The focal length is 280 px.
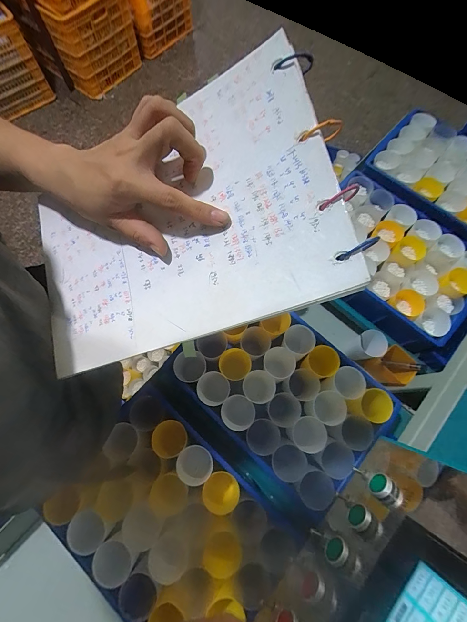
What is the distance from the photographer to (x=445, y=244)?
0.659m

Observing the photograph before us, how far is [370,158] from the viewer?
0.736 metres

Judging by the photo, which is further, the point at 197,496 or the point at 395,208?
the point at 395,208

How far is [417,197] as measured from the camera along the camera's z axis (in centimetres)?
70.7

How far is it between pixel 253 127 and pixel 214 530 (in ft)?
1.871

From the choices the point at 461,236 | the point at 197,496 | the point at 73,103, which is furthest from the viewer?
the point at 73,103

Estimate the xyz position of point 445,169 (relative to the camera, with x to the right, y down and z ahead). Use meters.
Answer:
(0.577, -0.385, 0.760)

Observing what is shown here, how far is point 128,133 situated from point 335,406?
1.753 feet

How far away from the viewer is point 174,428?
57.7 centimetres

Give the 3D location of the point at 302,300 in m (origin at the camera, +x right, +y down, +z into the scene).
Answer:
(0.047, -0.007, 0.189)

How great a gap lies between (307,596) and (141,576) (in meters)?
0.285

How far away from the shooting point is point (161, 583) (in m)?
0.435

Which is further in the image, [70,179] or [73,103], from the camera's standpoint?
[73,103]

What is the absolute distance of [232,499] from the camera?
556mm

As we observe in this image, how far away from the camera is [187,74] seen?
149.6 centimetres

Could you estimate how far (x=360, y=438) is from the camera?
0.527 metres

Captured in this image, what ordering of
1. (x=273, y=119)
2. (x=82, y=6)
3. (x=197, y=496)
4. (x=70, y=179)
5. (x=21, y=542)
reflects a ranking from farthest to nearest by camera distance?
1. (x=82, y=6)
2. (x=21, y=542)
3. (x=197, y=496)
4. (x=70, y=179)
5. (x=273, y=119)

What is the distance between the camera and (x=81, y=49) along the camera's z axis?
1338mm

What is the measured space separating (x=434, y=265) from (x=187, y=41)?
1.709 meters

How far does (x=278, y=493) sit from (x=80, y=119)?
2005 mm

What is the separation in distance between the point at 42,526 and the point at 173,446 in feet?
1.202

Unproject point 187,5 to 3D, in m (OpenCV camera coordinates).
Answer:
(-0.216, -1.438, 1.311)

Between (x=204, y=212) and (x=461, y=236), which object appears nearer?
(x=204, y=212)
